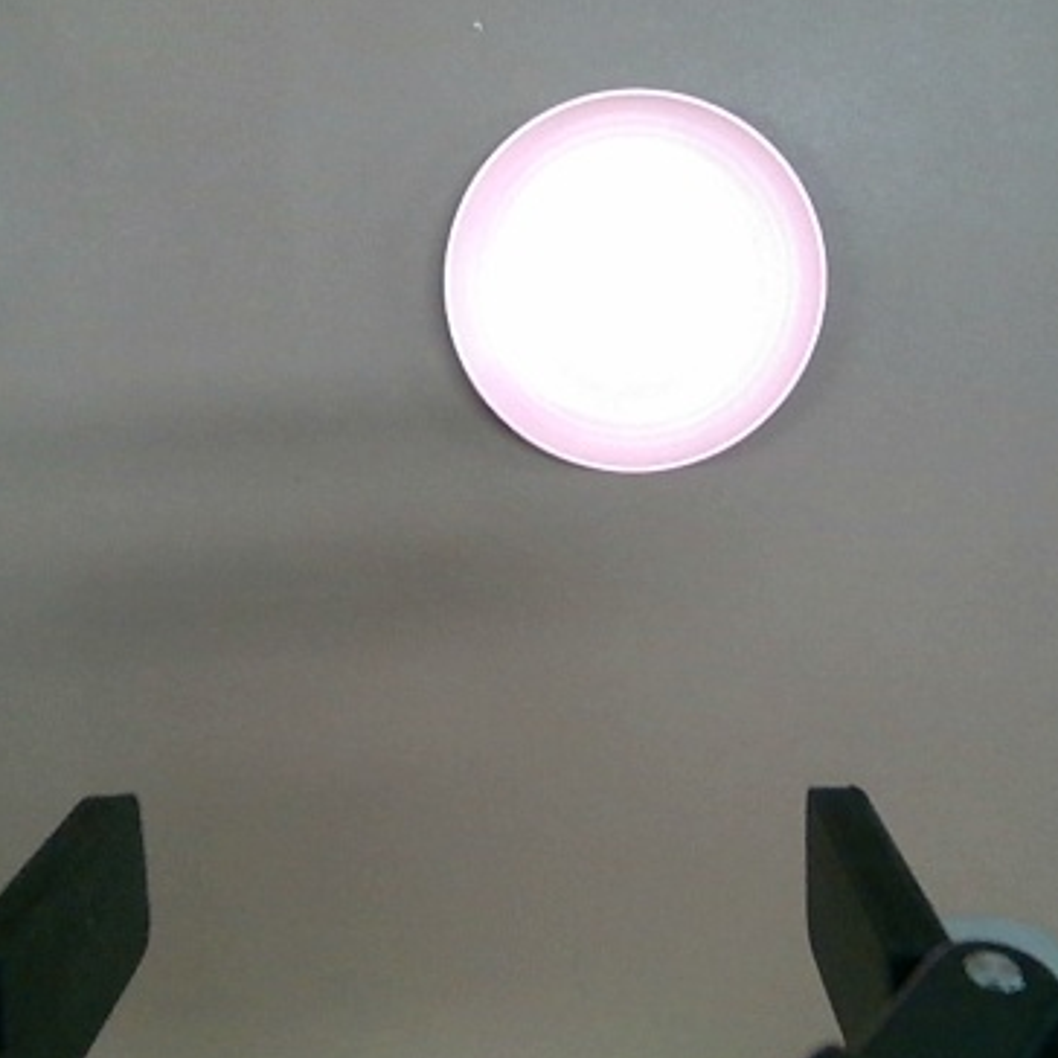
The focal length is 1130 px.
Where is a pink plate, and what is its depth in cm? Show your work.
Location: (637, 263)
Opposite edges: (446, 280), (824, 280)
Size in the image = 824 - 446 = 378 px
Actual size ≈ 19.6 cm
Depth = focal length × actual size / size in the image = 1130 × 19.6 / 378 = 58.6 cm
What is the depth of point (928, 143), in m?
0.591
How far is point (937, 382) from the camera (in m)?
0.607
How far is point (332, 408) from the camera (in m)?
0.617
